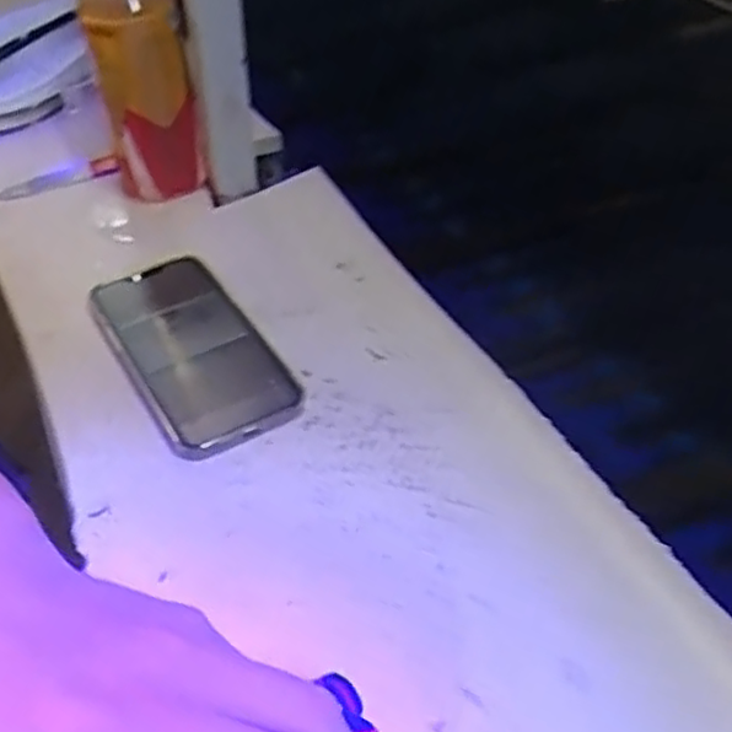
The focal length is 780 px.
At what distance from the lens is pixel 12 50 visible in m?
0.703

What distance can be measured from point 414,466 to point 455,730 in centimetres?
13.6

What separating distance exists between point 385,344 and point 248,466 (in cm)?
12.0

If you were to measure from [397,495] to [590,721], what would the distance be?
0.135 m

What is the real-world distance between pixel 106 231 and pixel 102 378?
168mm

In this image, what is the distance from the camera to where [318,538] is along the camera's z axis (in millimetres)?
387

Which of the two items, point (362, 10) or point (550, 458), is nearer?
point (550, 458)

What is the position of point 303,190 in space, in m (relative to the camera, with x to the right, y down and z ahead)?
(-0.047, -0.133, 0.591)

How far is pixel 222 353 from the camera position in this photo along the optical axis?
0.472 meters

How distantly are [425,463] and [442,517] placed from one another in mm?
35

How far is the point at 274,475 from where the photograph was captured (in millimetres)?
414

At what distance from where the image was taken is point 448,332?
0.492 m

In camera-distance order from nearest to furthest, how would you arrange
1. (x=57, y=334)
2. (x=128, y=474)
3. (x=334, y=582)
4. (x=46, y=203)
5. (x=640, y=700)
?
1. (x=640, y=700)
2. (x=334, y=582)
3. (x=128, y=474)
4. (x=57, y=334)
5. (x=46, y=203)

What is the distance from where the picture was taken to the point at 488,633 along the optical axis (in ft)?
1.148

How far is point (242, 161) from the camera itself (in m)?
0.590

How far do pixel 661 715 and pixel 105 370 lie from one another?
0.339 meters

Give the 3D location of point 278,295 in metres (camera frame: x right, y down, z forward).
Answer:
(-0.059, -0.047, 0.519)

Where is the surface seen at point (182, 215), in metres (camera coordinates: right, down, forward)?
(-0.138, -0.113, 0.579)

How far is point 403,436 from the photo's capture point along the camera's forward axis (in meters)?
0.433

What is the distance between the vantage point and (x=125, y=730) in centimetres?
19.1

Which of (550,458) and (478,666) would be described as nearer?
(478,666)

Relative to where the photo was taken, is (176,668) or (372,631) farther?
(372,631)

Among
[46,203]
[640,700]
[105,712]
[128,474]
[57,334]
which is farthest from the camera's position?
[46,203]
